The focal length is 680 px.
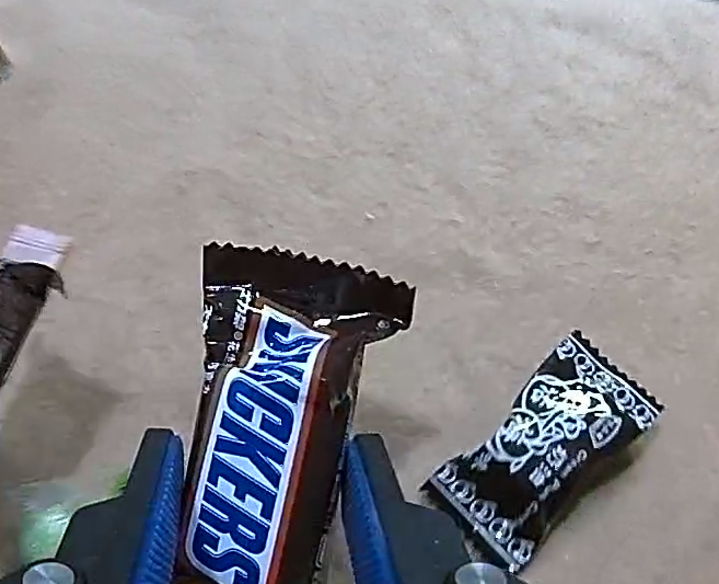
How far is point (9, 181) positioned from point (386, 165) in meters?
0.13

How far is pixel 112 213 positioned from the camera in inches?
7.54

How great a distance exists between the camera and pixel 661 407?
0.451 ft

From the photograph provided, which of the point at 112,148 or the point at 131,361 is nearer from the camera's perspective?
the point at 131,361

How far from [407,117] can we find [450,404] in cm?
8.8

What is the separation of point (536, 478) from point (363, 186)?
92mm

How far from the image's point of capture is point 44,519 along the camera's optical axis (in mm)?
145

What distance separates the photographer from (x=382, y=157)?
188 mm

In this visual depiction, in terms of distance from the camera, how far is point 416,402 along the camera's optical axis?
0.15 m

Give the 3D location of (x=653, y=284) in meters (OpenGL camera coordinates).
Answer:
(0.075, 0.002, -0.159)

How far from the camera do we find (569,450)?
0.13m

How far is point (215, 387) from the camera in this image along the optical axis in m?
0.12

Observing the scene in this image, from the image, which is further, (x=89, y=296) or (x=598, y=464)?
(x=89, y=296)

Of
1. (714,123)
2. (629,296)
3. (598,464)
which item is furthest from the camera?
(714,123)

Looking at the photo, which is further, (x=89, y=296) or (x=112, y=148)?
(x=112, y=148)

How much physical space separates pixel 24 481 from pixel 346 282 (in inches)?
4.01

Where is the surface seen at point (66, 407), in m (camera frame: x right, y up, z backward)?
(-0.076, -0.031, -0.162)

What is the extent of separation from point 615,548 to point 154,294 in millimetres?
132

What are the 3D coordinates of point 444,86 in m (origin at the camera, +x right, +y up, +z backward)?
(0.027, 0.062, -0.199)

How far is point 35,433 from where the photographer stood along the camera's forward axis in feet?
0.52

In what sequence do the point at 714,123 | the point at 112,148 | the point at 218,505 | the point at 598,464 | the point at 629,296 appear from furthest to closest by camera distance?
the point at 112,148 > the point at 714,123 > the point at 629,296 > the point at 598,464 > the point at 218,505

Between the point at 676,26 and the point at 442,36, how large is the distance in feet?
0.27

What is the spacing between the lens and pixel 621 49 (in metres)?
0.20
